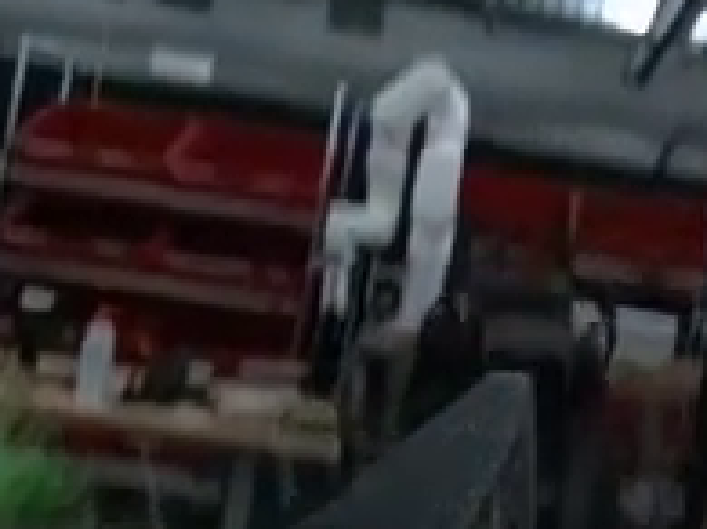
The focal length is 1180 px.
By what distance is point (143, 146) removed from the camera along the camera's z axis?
374.9 centimetres

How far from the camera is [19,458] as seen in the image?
73.0 centimetres

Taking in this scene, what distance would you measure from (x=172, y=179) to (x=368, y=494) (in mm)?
3671

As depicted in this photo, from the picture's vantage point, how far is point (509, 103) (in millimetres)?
4695

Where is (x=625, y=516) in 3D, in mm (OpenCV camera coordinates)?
(143, 133, 607)

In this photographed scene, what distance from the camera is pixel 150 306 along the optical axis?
145.07 inches

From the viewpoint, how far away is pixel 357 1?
4.814 meters

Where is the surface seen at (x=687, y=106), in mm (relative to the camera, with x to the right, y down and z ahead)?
(1348, -639, 4595)

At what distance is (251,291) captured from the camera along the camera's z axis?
3652mm

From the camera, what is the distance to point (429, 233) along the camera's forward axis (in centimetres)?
274.1

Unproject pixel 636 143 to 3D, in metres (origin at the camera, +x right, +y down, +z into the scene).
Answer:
(1.140, -0.489, 4.613)

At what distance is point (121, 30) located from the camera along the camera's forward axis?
4922 millimetres

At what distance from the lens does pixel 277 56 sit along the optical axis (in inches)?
190.06
